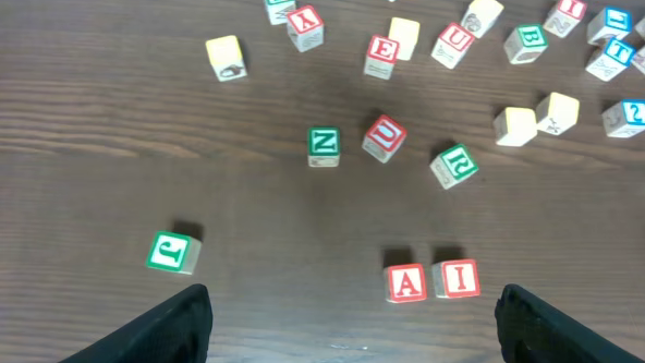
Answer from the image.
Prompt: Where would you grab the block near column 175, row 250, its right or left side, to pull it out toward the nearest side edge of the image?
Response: left

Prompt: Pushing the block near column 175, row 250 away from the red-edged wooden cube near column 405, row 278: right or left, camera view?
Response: left

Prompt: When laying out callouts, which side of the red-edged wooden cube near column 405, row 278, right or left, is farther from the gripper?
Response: right

